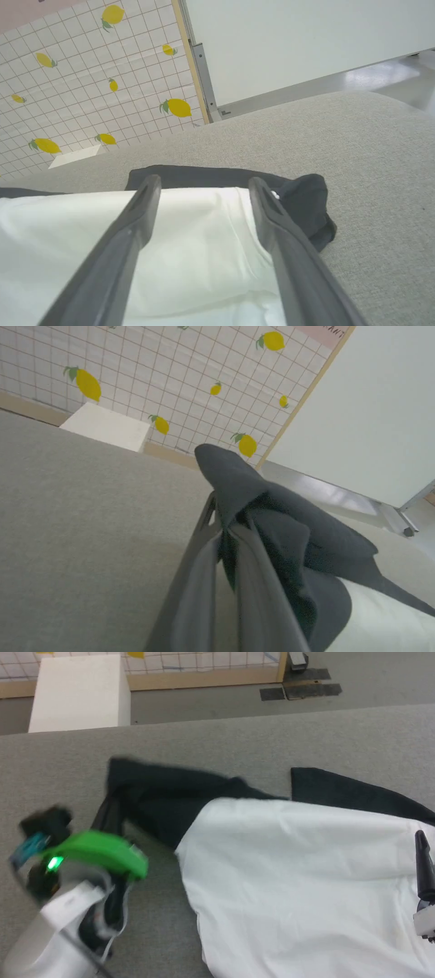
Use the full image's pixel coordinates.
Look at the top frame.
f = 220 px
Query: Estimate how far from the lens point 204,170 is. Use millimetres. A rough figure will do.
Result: 278
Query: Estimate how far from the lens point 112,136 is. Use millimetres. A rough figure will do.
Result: 854
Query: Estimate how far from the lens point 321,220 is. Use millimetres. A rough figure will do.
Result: 198
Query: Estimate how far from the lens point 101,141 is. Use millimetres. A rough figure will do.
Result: 861
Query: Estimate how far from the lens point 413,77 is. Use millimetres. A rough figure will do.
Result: 1020
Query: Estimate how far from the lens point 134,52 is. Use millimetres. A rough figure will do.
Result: 687
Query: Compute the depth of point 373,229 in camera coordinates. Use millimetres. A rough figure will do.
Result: 196
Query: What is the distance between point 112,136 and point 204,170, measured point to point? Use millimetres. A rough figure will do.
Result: 710
